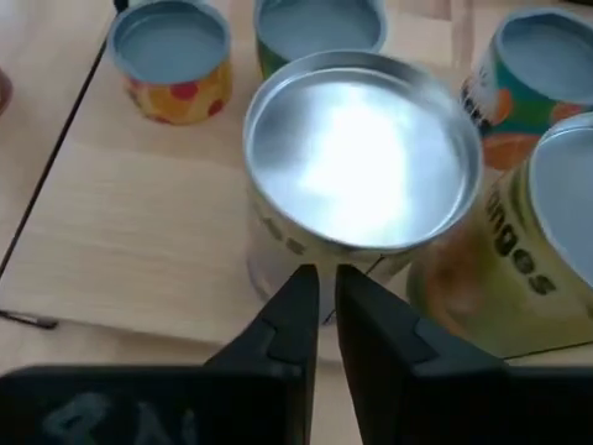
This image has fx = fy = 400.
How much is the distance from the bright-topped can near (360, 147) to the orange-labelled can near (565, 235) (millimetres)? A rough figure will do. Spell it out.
fifty-nine millimetres

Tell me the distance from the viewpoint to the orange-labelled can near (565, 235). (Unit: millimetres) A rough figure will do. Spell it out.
one hundred six millimetres

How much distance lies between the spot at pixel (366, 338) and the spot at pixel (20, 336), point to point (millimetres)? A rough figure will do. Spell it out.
two hundred thirteen millimetres

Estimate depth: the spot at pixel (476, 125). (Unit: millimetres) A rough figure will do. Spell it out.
two hundred twenty-one millimetres

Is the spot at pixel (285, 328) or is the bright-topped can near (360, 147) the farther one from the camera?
the bright-topped can near (360, 147)

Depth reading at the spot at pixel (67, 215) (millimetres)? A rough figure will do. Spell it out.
one hundred ninety-eight millimetres

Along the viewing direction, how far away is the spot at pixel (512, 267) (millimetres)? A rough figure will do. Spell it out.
one hundred twenty-one millimetres

